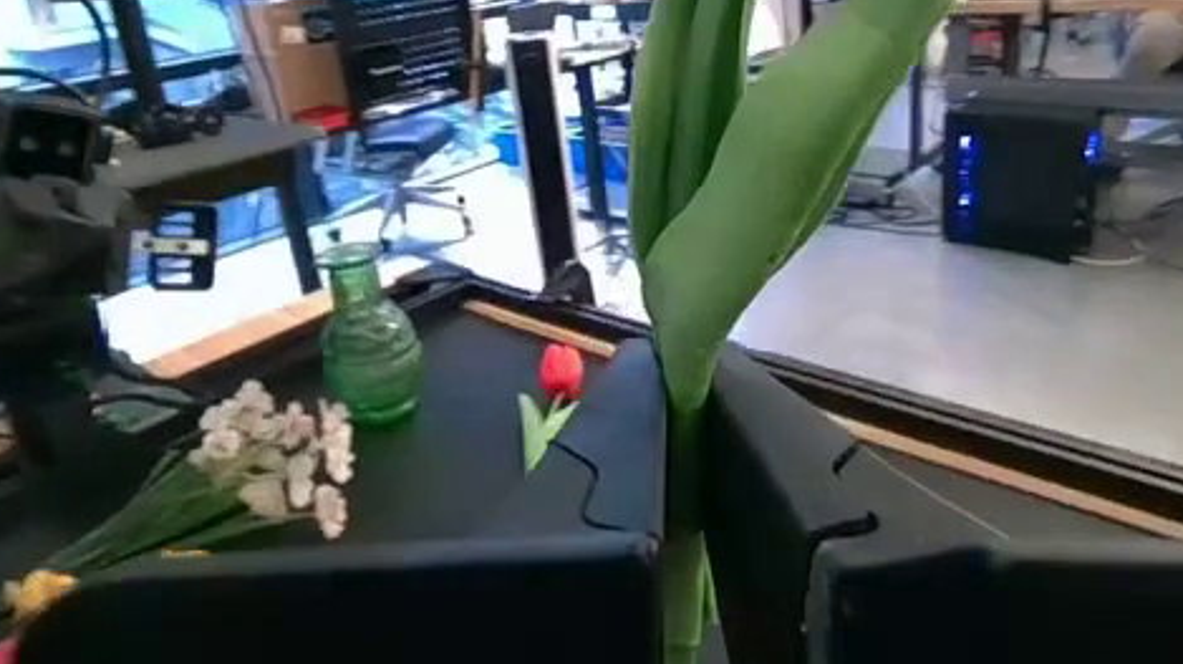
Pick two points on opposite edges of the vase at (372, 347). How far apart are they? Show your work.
Real span: about 13.9 cm
Endpoints: (370, 243), (374, 424)
Apparent span = sqrt((374 - 370)^2 + (424 - 243)^2) = 181 px
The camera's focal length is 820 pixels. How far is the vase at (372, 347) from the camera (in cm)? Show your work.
Distance = focal length * real span / apparent span = 820 * 13.9 / 181 = 63.0 cm
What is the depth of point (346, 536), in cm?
50.9
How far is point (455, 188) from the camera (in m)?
4.211
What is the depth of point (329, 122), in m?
2.402
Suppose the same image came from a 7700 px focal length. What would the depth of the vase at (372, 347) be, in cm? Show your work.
Distance = focal length * real span / apparent span = 7700 * 13.9 / 181 = 591.3 cm
